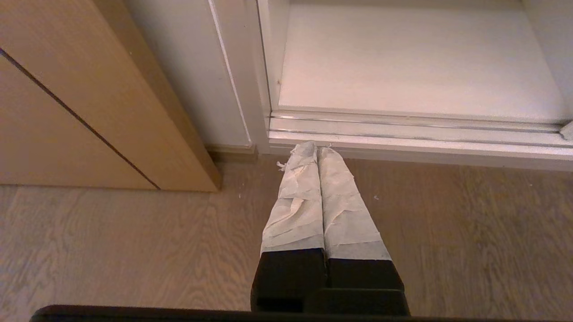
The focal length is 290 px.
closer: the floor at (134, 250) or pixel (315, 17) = floor at (134, 250)
